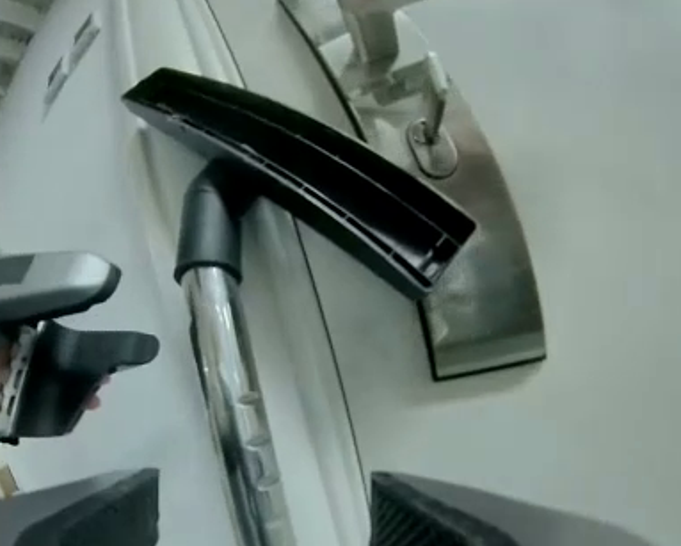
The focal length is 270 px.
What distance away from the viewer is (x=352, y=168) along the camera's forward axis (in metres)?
0.141

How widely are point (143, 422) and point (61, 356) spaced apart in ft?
0.519

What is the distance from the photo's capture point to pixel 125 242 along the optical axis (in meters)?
0.233

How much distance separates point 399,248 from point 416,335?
0.194ft

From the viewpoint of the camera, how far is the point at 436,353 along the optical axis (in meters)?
0.156

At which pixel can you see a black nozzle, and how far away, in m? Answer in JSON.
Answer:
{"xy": [304, 175], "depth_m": 0.145}

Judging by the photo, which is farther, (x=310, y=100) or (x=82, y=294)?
(x=310, y=100)

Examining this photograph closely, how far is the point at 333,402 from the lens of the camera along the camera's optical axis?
6.70 inches

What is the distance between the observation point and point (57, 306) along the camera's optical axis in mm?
77

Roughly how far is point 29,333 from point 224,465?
0.158 metres

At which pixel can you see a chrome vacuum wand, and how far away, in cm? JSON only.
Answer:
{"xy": [240, 449], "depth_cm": 9.5}

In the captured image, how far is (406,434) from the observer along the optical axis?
160 millimetres

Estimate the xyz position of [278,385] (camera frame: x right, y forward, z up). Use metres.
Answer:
(-0.040, 0.169, -0.076)

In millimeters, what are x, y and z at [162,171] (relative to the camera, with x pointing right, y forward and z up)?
(-136, 185, 90)

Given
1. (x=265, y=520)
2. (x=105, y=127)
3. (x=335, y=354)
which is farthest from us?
(x=105, y=127)

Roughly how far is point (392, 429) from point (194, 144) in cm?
22.6

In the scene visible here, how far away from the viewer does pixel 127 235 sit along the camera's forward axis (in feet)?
0.760

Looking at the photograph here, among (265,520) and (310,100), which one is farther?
(310,100)

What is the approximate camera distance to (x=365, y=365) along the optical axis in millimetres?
170
